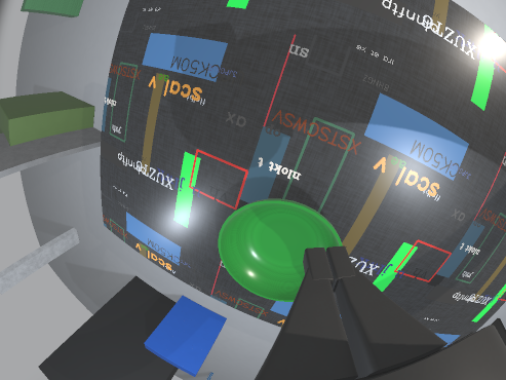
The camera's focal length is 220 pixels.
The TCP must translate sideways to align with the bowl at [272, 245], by 0.7 inches to the left.
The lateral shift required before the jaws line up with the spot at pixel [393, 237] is 5.0 inches to the right.
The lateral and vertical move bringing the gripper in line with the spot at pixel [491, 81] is 9.2 inches to the right and 4.3 inches up.
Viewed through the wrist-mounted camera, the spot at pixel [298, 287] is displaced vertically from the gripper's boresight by 6.4 inches down.
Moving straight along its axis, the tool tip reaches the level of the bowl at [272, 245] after 5.2 inches.
